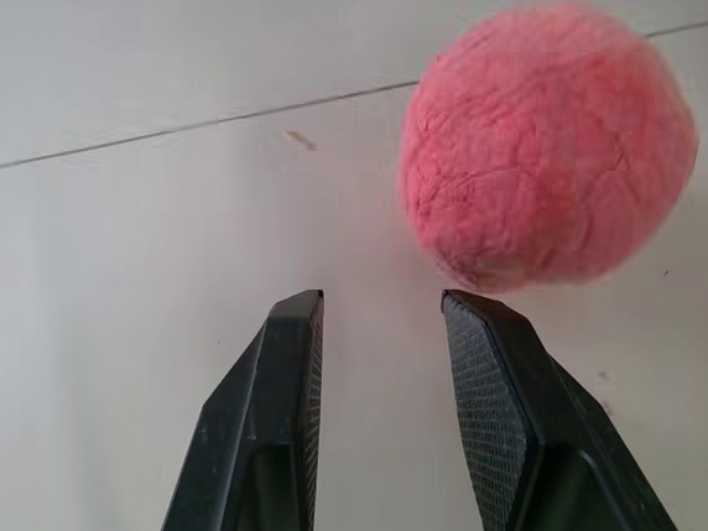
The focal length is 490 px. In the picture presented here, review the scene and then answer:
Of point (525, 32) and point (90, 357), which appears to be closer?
point (525, 32)

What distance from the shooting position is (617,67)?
0.313ft

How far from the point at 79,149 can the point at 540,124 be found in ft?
0.453

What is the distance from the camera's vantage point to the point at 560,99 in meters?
0.091

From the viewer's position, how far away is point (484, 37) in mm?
107

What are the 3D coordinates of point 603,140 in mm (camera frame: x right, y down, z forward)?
(46, -23, 91)

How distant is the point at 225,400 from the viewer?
2.68 inches

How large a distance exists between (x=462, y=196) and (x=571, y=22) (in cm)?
4.8

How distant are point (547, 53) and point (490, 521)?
3.26 inches

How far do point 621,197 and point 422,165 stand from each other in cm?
4.0

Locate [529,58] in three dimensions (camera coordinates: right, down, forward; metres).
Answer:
(0.033, -0.040, 0.095)

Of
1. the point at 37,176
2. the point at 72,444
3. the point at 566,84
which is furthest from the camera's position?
the point at 37,176

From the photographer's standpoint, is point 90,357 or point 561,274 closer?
point 561,274

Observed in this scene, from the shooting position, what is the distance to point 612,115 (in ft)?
0.302

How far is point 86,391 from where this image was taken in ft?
0.417

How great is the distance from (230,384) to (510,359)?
0.041 m

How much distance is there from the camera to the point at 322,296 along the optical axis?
10.0cm

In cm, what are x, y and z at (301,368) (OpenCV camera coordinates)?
(-0.7, 1.5, 7.0)

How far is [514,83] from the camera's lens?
0.094 meters

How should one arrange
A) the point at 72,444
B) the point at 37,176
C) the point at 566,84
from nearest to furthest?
the point at 566,84 < the point at 72,444 < the point at 37,176

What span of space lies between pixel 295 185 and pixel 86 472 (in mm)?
95

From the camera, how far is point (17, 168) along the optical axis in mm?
154
